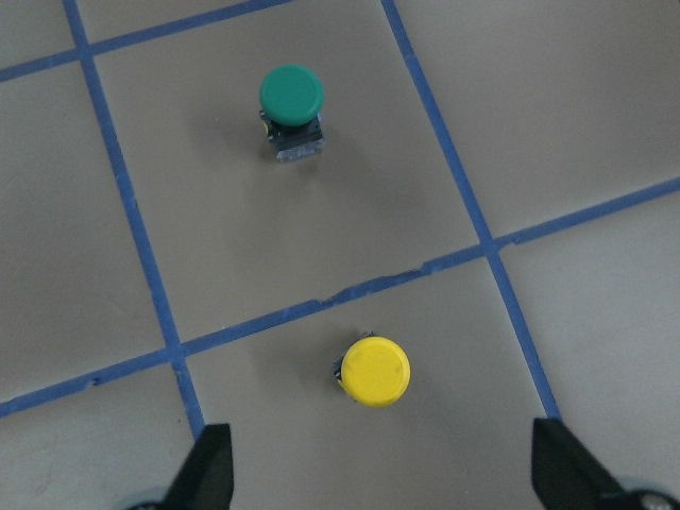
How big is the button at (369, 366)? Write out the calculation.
Actual size ≈ 3.9 cm
Edge pixels: (350, 346), (400, 397)
Apparent size = √((400 - 350)² + (397 - 346)²) = 71 px
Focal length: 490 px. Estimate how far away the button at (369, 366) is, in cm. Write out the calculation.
Depth = focal length × actual size / apparent size = 490 × 3.9 / 71 = 26.9 cm
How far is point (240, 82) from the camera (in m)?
0.377
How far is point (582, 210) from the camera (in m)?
0.376
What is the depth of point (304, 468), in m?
0.339
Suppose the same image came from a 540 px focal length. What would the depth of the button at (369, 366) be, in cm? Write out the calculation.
Depth = focal length × actual size / apparent size = 540 × 3.9 / 71 = 29.7 cm
